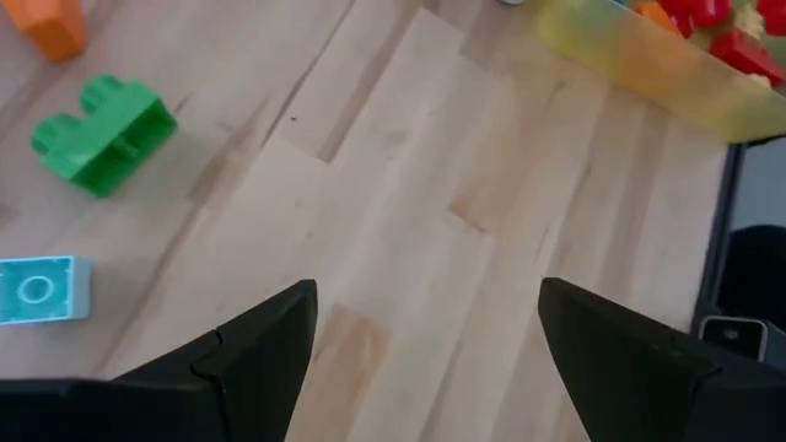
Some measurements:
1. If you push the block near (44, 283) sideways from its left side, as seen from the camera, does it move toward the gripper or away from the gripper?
Toward the gripper.
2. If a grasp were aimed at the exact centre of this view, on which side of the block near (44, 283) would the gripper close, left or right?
Right.
